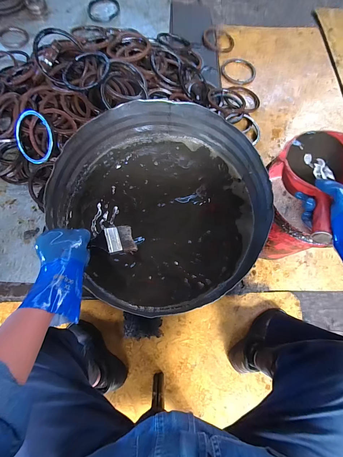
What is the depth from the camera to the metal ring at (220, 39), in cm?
137.3
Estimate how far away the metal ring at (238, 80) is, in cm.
132.1
